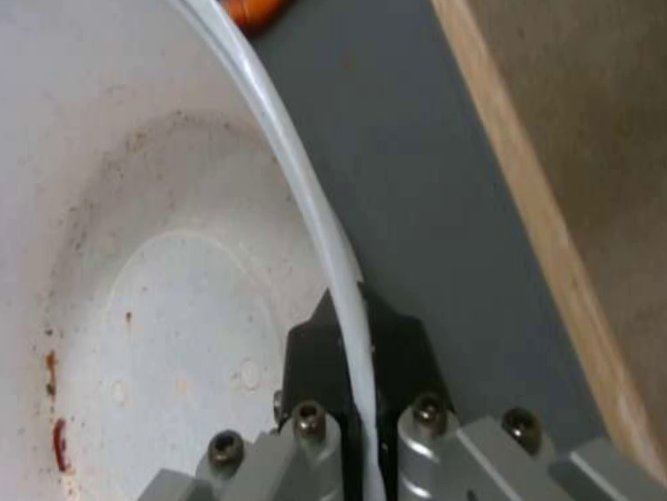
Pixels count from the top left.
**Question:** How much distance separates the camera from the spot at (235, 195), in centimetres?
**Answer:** 20.7 cm

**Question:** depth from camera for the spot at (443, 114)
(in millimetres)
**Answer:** 203 mm

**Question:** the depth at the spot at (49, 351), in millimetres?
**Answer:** 240 mm

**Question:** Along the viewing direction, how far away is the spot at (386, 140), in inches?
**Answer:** 8.5 in

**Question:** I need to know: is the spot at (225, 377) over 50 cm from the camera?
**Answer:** No

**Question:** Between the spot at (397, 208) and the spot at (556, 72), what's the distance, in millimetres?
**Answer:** 745 mm

